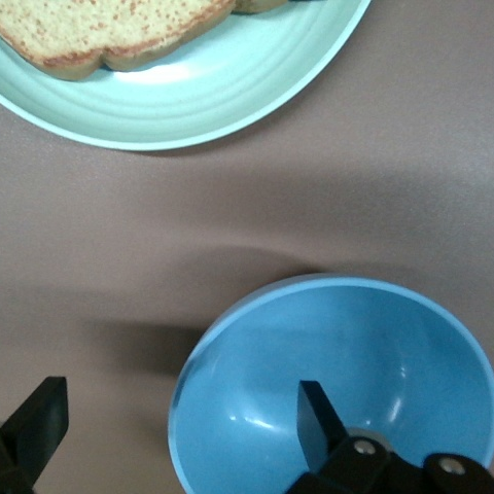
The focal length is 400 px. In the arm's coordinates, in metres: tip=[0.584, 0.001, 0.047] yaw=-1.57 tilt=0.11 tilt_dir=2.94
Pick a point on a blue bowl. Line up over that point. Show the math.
Blue bowl: at (402, 371)
Going straight down, the gripper lands at: (183, 399)
Error right in the picture: about 0.108 m
Error up in the picture: about -0.008 m, ignoring height (the point only appears above the landing spot because of the viewpoint)
Picture right, in the arm's axes = (cos(yaw), sin(yaw)) = (cos(-1.57), sin(-1.57)) = (0.001, -1.000)
Picture up, in the arm's axes = (-sin(yaw), cos(yaw)) = (1.000, 0.001)
Move = error right * picture right + error up * picture up = 0.108 * (0.001, -1.000) + (-0.008) * (1.000, 0.001) = (-0.008, -0.108) m
Target = tip + move = (0.584, 0.001) + (-0.008, -0.108) = (0.576, -0.107) m
Length of the move = sqrt((-0.008)^2 + (-0.108)^2) = 0.108 m
Lined up to begin with (within 0.02 m)? 0.108 >= 0.02, so no
